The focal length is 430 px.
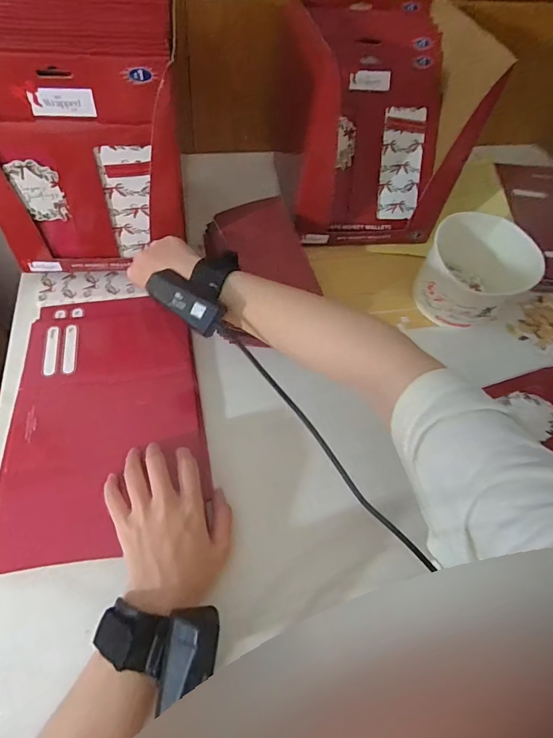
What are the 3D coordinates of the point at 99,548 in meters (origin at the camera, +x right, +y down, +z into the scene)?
(-0.156, 0.156, 0.381)

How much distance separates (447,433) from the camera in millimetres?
282

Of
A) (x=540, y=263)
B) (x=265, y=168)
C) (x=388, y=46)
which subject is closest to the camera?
(x=540, y=263)

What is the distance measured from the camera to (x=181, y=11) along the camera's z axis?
560mm

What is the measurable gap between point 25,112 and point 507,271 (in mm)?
564

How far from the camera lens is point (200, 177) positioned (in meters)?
0.713

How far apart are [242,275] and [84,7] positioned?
27.3 centimetres

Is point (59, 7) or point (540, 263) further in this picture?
point (540, 263)

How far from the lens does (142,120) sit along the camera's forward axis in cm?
37.8

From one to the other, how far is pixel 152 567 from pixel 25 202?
37.4cm

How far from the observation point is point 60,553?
0.374 m

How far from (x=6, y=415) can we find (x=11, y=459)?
2.06 inches

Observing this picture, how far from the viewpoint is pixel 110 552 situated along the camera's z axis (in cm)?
38.0

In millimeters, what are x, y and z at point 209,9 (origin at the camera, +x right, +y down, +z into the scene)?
(-92, -492, 552)

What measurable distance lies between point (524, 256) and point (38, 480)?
0.590 meters

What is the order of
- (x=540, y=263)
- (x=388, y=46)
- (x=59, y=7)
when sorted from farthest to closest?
(x=388, y=46) → (x=540, y=263) → (x=59, y=7)

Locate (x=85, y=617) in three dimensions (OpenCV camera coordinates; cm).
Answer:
(-15.9, 20.4, 36.3)

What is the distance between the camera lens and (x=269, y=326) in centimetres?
37.9

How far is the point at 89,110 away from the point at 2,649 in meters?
0.456

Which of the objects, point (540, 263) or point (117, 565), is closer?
point (117, 565)

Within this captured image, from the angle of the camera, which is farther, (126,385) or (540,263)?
(540,263)

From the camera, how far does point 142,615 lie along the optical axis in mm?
316

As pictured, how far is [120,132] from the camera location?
1.254 feet
